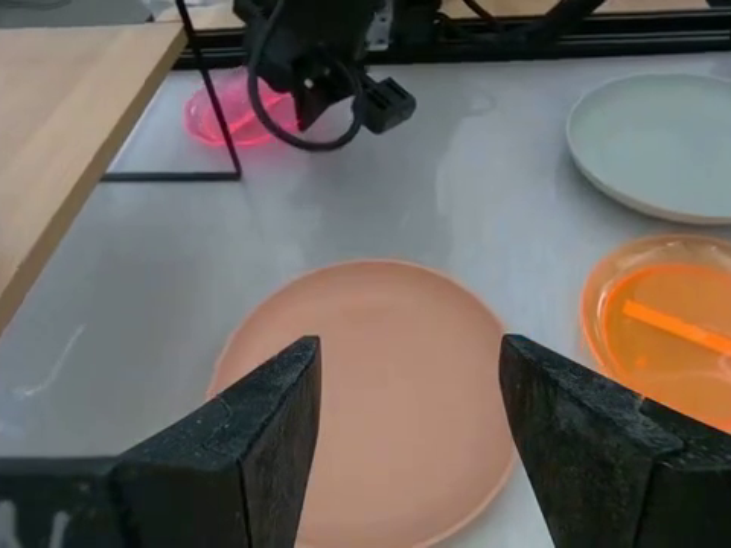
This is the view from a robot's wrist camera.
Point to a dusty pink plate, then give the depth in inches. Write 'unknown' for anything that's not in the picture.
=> (364, 379), 13.3 inches
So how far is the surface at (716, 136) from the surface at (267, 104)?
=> 17.9 inches
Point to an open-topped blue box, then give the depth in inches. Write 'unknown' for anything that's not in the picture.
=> unknown
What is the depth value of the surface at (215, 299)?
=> 15.5 inches
